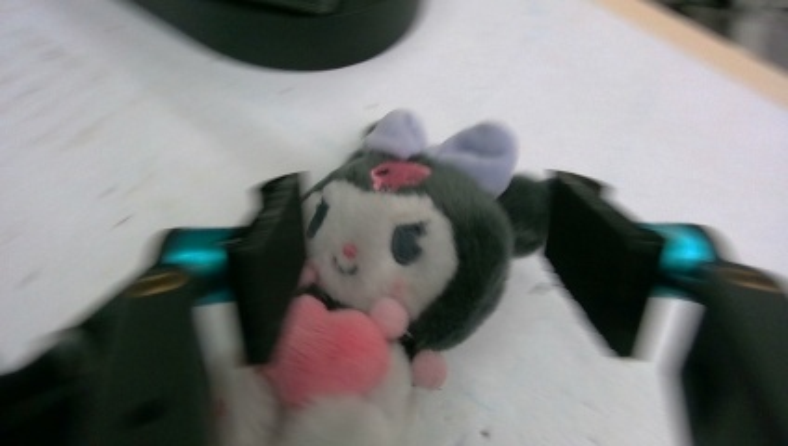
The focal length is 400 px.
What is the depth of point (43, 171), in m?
0.151
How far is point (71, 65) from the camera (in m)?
0.175
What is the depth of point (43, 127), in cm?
15.9
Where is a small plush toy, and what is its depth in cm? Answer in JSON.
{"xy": [400, 251], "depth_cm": 9.5}
